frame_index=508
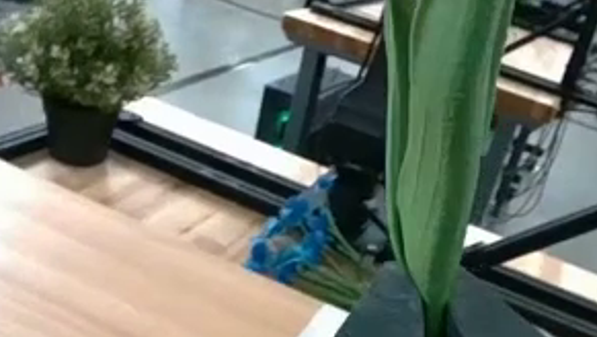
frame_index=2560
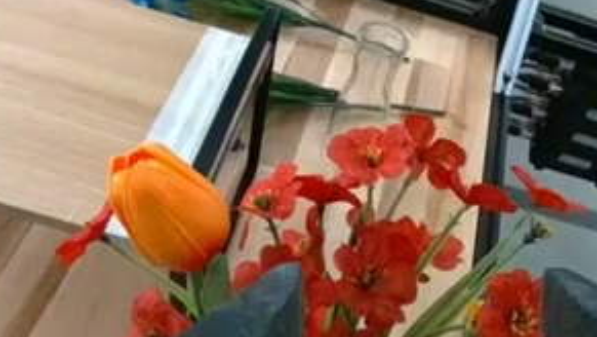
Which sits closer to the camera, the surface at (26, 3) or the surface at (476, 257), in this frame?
the surface at (26, 3)

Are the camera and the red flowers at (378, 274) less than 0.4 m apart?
yep

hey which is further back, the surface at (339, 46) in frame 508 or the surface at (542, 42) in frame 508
the surface at (542, 42) in frame 508

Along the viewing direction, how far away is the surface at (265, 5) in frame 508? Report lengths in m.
5.17 m

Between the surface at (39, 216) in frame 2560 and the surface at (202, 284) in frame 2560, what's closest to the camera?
the surface at (202, 284) in frame 2560

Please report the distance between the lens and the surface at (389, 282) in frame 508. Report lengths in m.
0.10 m

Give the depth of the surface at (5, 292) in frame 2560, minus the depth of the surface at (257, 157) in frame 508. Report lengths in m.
-0.42 m

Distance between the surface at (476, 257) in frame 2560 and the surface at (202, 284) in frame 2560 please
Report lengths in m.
0.40 m

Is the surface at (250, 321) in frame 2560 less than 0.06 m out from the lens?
nope

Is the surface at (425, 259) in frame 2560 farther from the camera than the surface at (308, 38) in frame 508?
nope

